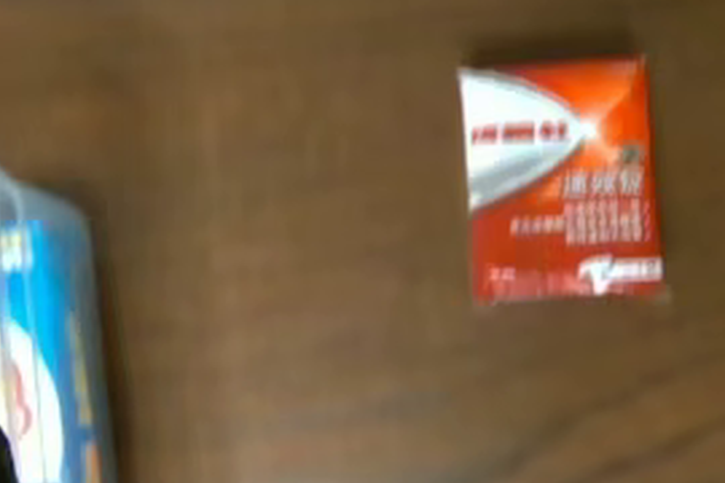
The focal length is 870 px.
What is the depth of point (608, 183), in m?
0.314
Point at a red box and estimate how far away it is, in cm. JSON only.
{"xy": [554, 116], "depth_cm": 31.8}
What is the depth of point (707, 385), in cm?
33.8
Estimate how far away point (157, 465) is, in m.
0.337
